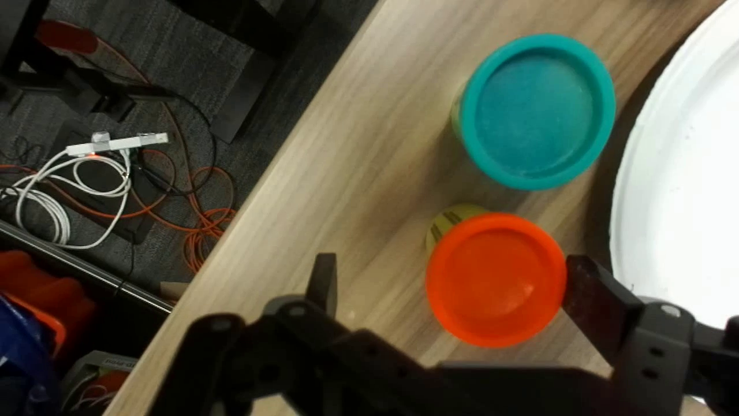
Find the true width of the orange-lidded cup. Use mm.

51 mm

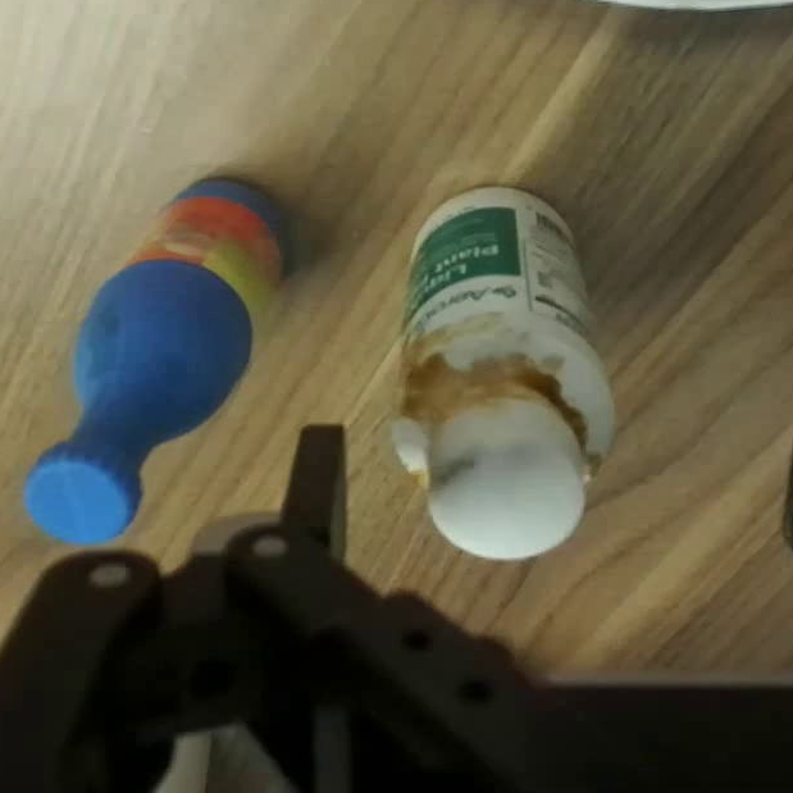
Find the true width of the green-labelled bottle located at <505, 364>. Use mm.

39 mm

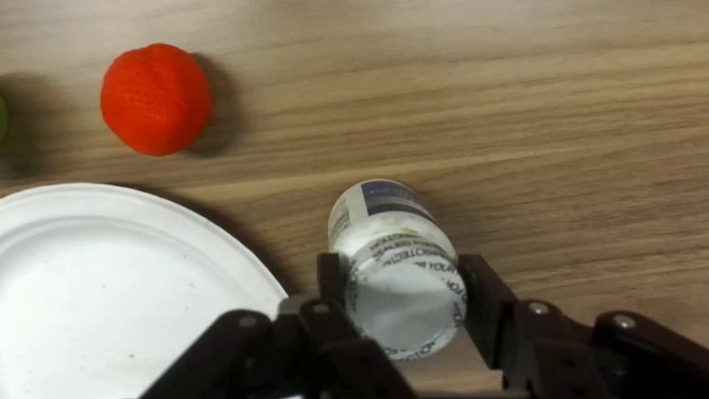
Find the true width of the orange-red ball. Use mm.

44 mm

